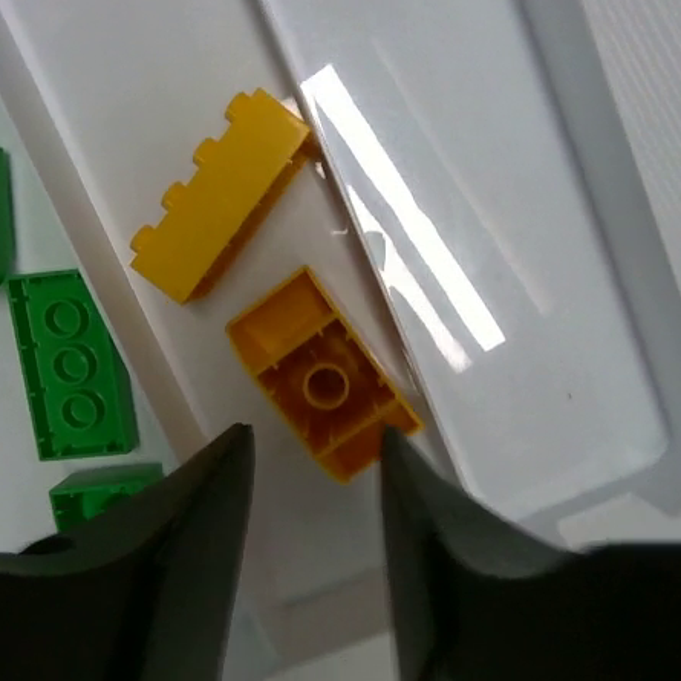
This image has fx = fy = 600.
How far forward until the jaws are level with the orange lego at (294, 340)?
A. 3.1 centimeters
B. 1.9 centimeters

A

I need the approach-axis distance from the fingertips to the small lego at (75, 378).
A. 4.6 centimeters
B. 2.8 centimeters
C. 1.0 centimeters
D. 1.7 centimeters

A

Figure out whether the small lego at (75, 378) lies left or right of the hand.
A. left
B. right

A

